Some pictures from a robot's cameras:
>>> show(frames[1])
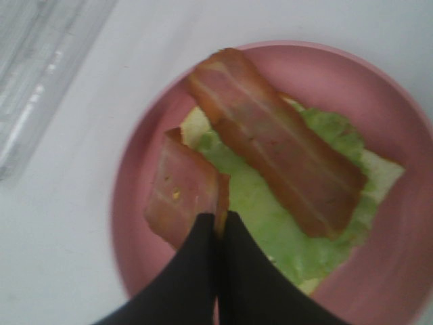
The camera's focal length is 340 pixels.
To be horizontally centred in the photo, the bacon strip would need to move left.
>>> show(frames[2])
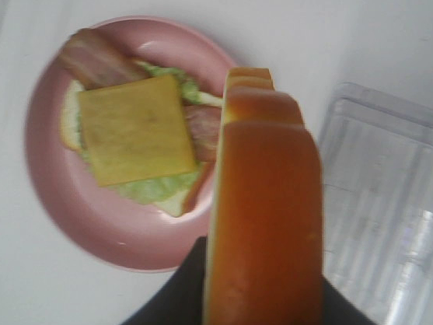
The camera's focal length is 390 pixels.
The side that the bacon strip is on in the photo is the left.
